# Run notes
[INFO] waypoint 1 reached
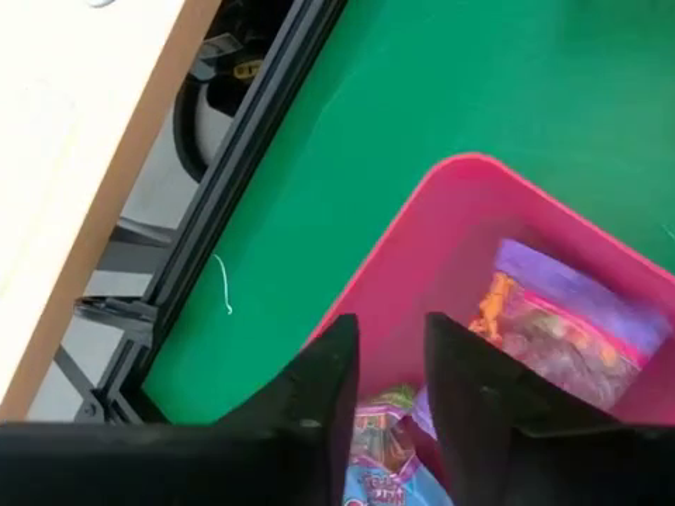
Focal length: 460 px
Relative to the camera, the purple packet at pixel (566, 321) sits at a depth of 6.2 inches.
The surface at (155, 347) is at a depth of 12.3 inches.
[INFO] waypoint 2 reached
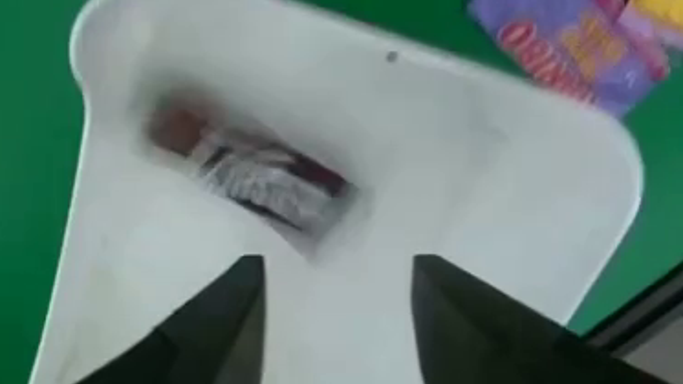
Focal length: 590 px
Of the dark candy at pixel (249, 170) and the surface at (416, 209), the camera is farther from the surface at (416, 209).
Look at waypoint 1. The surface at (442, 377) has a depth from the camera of 3.4 inches.
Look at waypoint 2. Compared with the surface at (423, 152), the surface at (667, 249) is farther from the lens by 1.5 inches.
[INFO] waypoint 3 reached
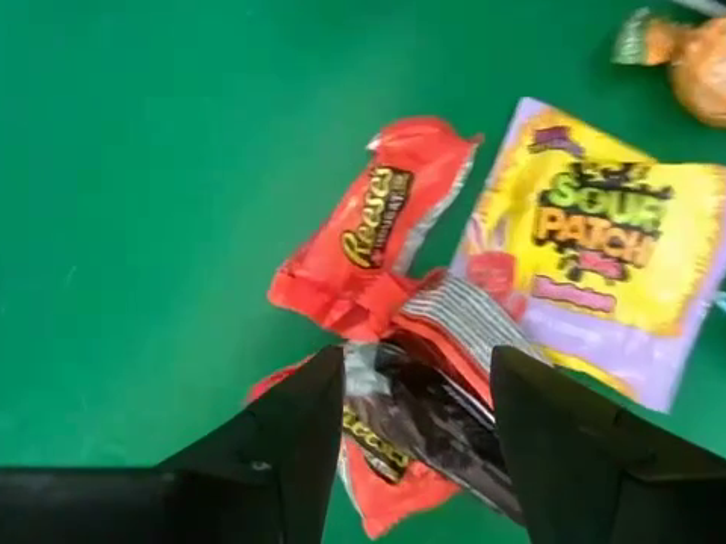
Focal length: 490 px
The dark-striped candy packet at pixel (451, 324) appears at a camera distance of 5.7 inches.
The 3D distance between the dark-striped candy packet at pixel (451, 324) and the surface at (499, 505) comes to 2.1 inches.
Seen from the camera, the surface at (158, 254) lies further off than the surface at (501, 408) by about 2.9 inches.
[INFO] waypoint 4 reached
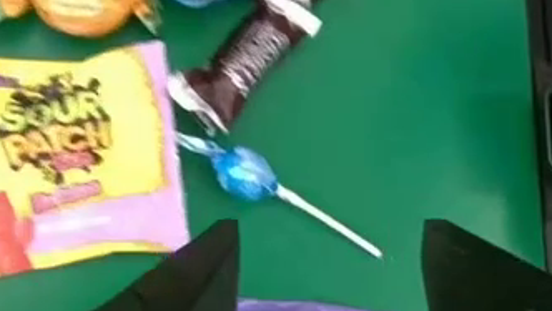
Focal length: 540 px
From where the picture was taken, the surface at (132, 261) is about 7.8 inches away.
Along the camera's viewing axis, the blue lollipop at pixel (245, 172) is 7.9 inches out.
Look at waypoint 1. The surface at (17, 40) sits 16.0 inches from the camera.
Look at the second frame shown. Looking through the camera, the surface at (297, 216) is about 7.9 inches away.
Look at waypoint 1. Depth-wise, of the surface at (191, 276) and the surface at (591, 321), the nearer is the surface at (591, 321).
